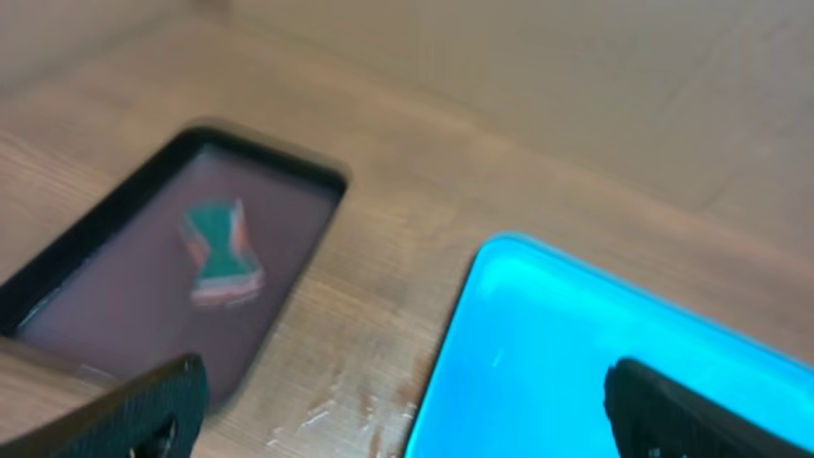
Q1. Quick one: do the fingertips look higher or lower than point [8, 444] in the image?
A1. In the image, the fingertips appear higher than point [8, 444].

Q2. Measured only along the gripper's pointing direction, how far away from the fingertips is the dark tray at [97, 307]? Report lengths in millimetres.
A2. Approximately 197 mm.

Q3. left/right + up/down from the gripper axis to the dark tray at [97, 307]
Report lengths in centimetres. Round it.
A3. It's 25 cm to the left and 13 cm down in the gripper's frame.

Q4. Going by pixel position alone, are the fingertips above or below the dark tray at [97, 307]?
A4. The fingertips appear below the dark tray at [97, 307] in the picture.

